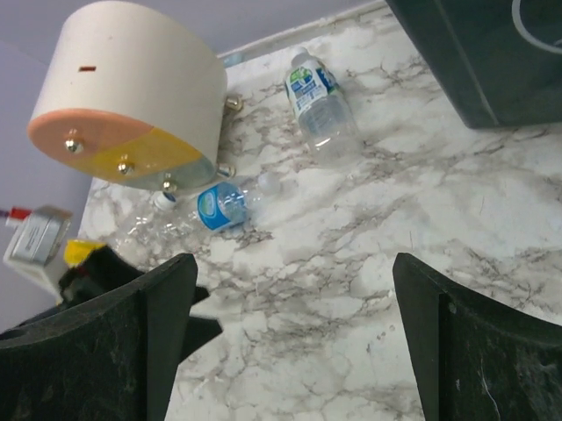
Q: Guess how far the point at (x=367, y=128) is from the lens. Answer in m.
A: 0.498 m
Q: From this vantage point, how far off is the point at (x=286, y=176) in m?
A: 0.558 m
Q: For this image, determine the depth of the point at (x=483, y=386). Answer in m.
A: 0.073 m
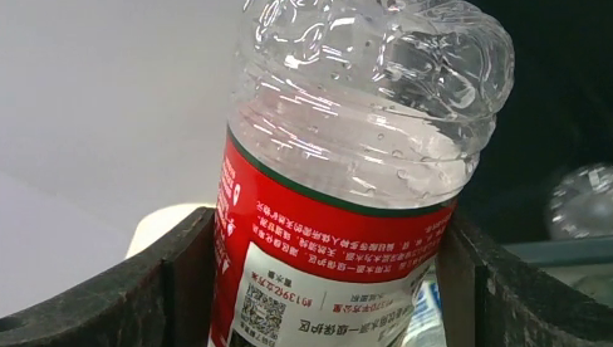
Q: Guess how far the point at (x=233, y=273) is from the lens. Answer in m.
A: 0.126 m
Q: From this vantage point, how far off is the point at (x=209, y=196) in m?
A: 0.867 m
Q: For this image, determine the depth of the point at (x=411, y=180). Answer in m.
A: 0.112 m
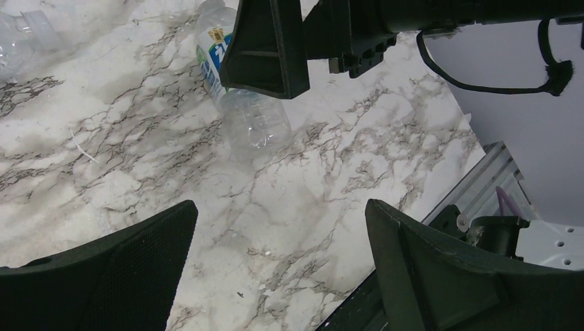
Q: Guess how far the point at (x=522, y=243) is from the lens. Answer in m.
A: 0.318 m
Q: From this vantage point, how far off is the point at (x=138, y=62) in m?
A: 0.330 m
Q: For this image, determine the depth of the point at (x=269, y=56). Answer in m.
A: 0.174 m
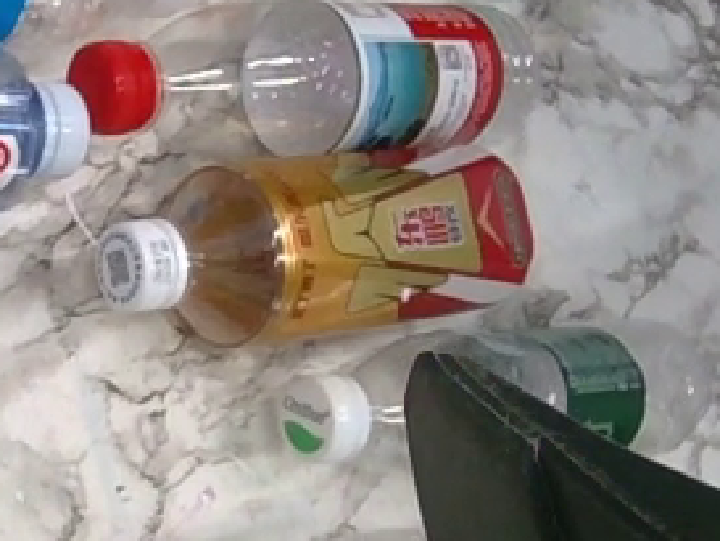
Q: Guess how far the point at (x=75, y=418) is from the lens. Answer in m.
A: 0.381 m
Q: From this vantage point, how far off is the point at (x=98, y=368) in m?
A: 0.393 m
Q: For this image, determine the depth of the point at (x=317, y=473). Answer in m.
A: 0.457 m
